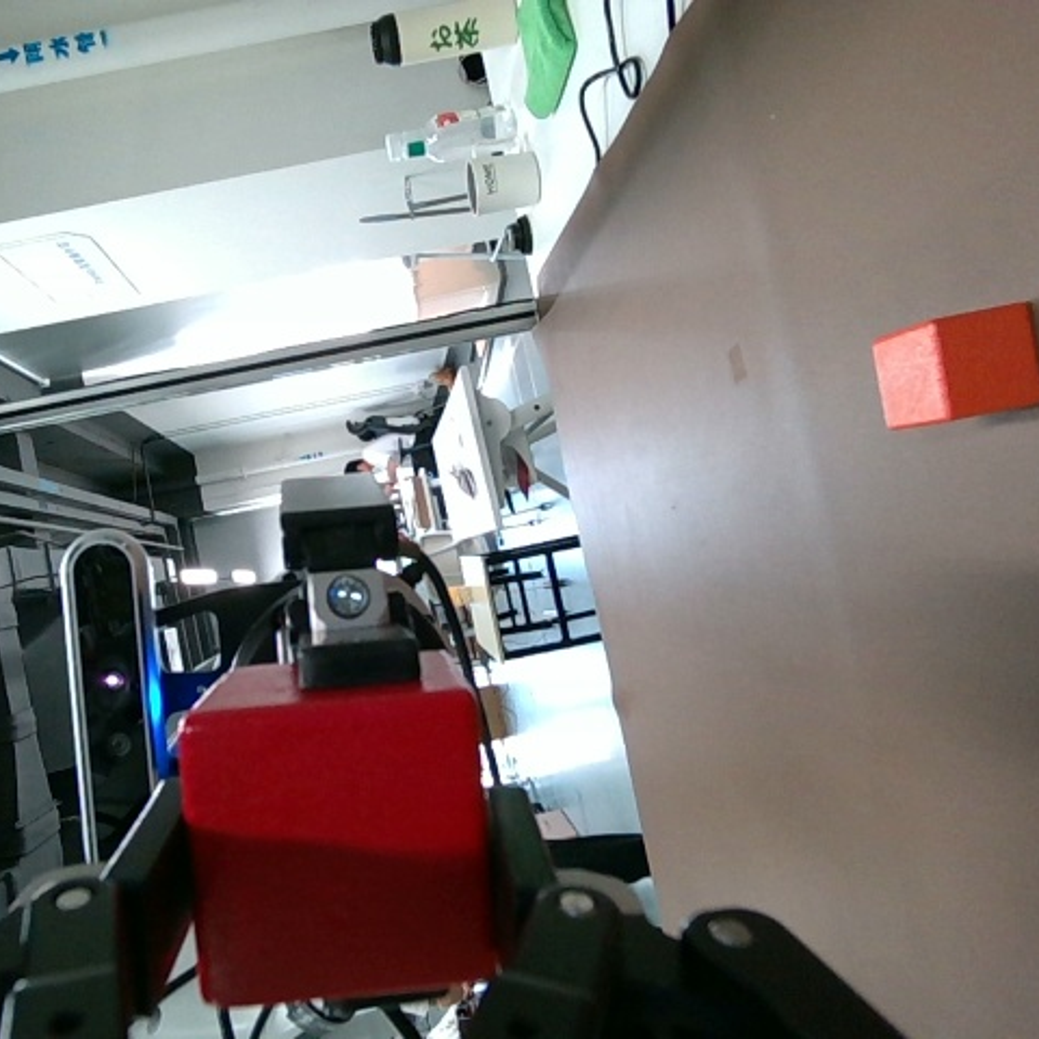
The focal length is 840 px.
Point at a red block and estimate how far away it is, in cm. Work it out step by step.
Location: (957, 366)
Opposite edges: (949, 318), (967, 415)
Apparent size = sqrt((967 - 949)^2 + (415 - 318)^2) = 99 px
Real size ≈ 4.8 cm
Depth = focal length * real size / apparent size = 840 * 4.8 / 99 = 40.7 cm
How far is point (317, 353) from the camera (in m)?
1.40
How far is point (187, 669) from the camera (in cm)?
29.9
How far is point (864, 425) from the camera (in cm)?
55.3
